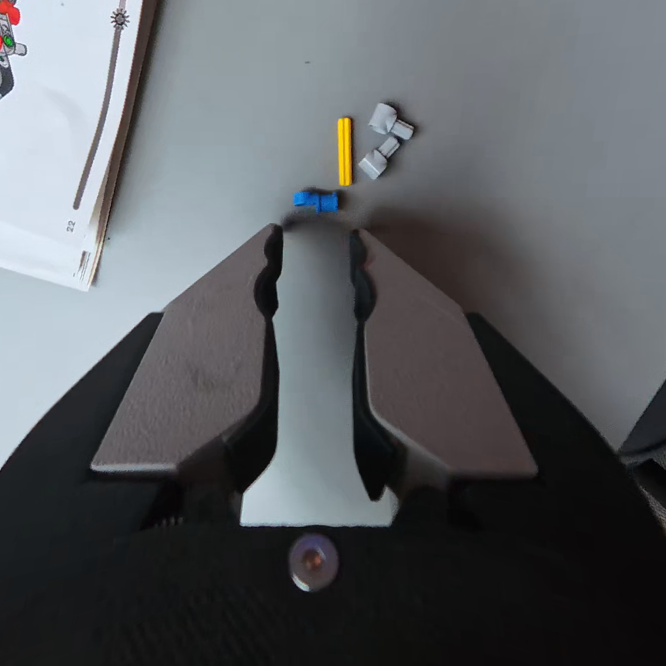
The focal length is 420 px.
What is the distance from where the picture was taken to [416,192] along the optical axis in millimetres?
151

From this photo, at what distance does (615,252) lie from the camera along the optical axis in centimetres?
16.2

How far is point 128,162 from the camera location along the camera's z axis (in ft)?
0.464

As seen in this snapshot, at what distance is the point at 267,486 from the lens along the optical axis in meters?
0.183

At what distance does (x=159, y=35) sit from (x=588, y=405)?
217mm

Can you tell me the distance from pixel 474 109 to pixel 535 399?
11.4 centimetres

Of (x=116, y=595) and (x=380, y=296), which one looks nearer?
(x=116, y=595)

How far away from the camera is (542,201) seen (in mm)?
155

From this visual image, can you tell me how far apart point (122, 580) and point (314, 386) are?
0.121 meters

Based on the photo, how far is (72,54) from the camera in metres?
0.123

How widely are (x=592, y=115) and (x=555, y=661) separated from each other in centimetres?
16.5

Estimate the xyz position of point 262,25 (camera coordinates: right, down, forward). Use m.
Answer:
(-0.025, -0.107, 0.129)

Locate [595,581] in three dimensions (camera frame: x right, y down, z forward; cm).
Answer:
(3.2, 3.0, 5.8)

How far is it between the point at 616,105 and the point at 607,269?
2.39 inches

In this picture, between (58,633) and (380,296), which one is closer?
(58,633)

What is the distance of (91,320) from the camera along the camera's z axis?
0.518ft

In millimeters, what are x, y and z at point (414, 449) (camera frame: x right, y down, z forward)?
(13, 17, 70)

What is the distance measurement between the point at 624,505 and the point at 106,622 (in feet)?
0.224

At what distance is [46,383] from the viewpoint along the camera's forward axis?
0.539 feet

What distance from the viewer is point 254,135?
0.462 ft
